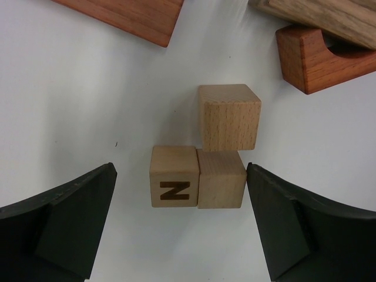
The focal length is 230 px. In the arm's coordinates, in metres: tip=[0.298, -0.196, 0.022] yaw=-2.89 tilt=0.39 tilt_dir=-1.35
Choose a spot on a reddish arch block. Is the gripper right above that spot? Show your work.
Reddish arch block: pixel (320, 56)
Spot straight below the gripper: (179, 169)
Gap right in the image ≈ 0.069 m
Gap up in the image ≈ 0.070 m
Image right, in the arm's axes = (cos(yaw), sin(yaw)) = (cos(-2.89), sin(-2.89)) = (-0.969, -0.249)
Image up, in the arm's axes = (-sin(yaw), cos(yaw)) = (0.249, -0.969)
Move = gap right × image right + gap up × image up = 0.069 × (-0.969, -0.249) + 0.070 × (0.249, -0.969) = (-0.049, -0.085) m
New position = tip + move = (0.298, -0.196) + (-0.049, -0.085) = (0.249, -0.281) m
Distance to move = √((-0.049)² + (-0.085)²) = 0.098 m
Lined up (within 0.02 m)? 0.098 ≥ 0.02, so no
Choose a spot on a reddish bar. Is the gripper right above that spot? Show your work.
Reddish bar: pixel (129, 14)
Spot straight below the gripper: (179, 169)
Gap right in the image ≈ -0.021 m
Gap up in the image ≈ 0.089 m
Image right, in the arm's axes = (cos(yaw), sin(yaw)) = (cos(-2.89), sin(-2.89)) = (-0.969, -0.249)
Image up, in the arm's axes = (-sin(yaw), cos(yaw)) = (0.249, -0.969)
Move = gap right × image right + gap up × image up = -0.021 × (-0.969, -0.249) + 0.089 × (0.249, -0.969) = (0.043, -0.081) m
New position = tip + move = (0.298, -0.196) + (0.043, -0.081) = (0.341, -0.277) m
Distance to move = √(0.043² + (-0.081)²) = 0.092 m
Lined up (within 0.02 m)? 0.092 ≥ 0.02, so no
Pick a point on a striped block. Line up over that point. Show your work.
Striped block: pixel (317, 14)
Spot straight below the gripper: (179, 169)
Gap right in the image ≈ 0.062 m
Gap up in the image ≈ 0.087 m
Image right, in the arm's axes = (cos(yaw), sin(yaw)) = (cos(-2.89), sin(-2.89)) = (-0.969, -0.249)
Image up, in the arm's axes = (-sin(yaw), cos(yaw)) = (0.249, -0.969)
Move = gap right × image right + gap up × image up = 0.062 × (-0.969, -0.249) + 0.087 × (0.249, -0.969) = (-0.038, -0.100) m
New position = tip + move = (0.298, -0.196) + (-0.038, -0.100) = (0.260, -0.296) m
Distance to move = √((-0.038)² + (-0.100)²) = 0.107 m
Lined up before the move (within 0.02 m)? 0.107 ≥ 0.02, so no
